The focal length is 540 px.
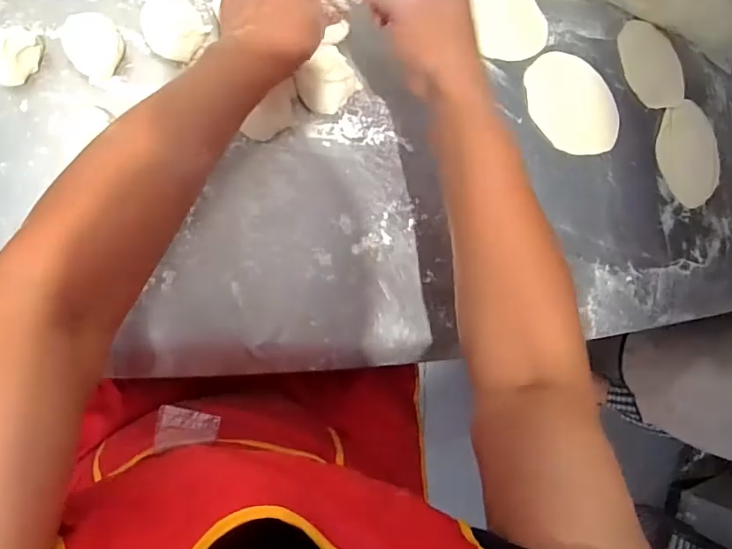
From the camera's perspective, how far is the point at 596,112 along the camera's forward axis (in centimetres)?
52.9

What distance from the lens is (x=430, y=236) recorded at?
0.47 metres

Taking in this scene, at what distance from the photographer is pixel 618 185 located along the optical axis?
1.749ft

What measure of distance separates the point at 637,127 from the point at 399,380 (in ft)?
1.28

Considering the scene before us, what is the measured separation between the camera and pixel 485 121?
0.33m

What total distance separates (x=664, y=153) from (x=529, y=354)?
38.1 centimetres

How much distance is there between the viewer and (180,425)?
1.249 feet

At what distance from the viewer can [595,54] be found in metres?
0.53

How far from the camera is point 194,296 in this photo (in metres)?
0.41

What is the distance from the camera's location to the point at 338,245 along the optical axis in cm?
44.0

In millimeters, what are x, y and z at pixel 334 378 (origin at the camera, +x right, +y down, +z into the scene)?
(-30, 106, 549)

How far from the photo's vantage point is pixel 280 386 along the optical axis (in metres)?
0.54

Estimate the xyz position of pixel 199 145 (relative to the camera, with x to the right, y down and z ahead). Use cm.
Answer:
(-9.0, -7.2, 28.4)

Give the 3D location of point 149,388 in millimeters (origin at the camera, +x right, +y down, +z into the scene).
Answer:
(-205, 114, 489)
